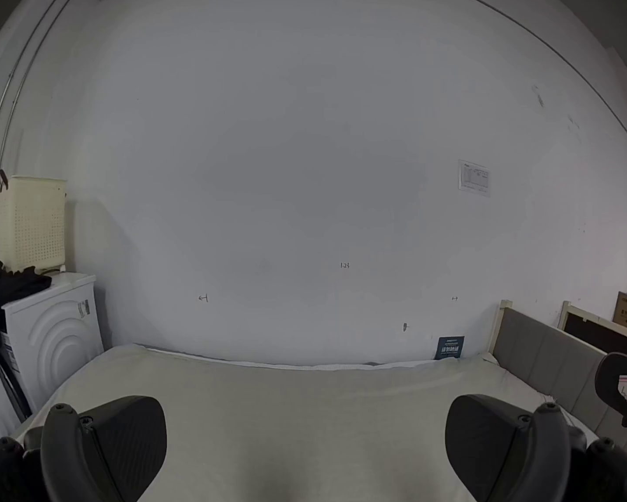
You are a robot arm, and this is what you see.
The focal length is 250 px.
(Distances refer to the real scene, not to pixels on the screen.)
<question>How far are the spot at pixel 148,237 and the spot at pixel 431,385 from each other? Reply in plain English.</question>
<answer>Straight line: 146.9 centimetres.</answer>
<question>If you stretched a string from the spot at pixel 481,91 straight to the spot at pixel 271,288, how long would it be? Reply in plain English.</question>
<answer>roughly 162.9 centimetres</answer>
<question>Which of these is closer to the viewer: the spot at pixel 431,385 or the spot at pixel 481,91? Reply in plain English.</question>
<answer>Looks like the spot at pixel 431,385.</answer>
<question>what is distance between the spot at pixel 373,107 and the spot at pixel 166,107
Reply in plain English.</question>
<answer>They're about 102.2 centimetres apart.</answer>
